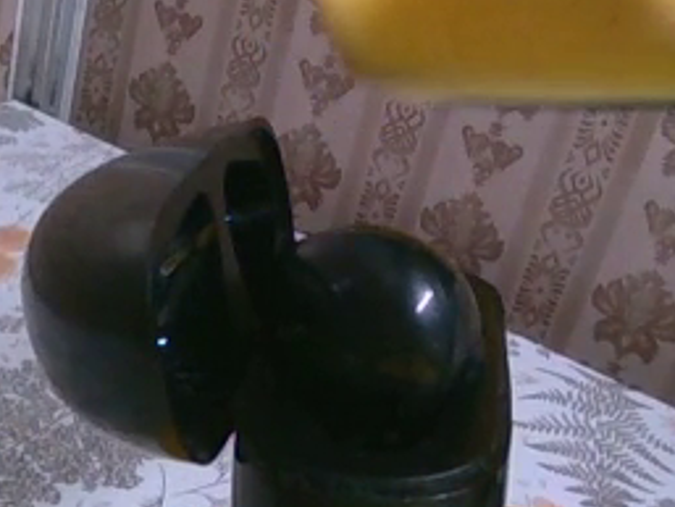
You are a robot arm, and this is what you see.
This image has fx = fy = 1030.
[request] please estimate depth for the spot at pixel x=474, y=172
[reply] 75.6 centimetres
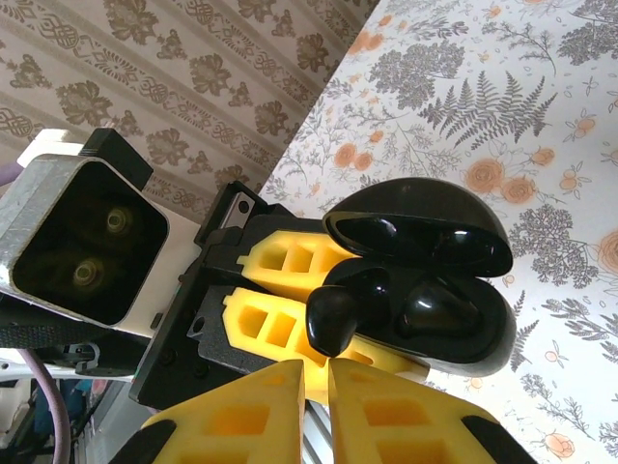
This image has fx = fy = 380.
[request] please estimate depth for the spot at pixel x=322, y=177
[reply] 58.4 centimetres
